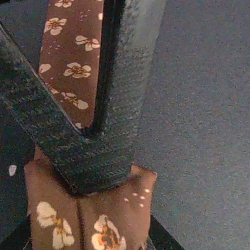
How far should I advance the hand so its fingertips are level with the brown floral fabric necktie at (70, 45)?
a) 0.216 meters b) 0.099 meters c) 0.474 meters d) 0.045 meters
d) 0.045 meters
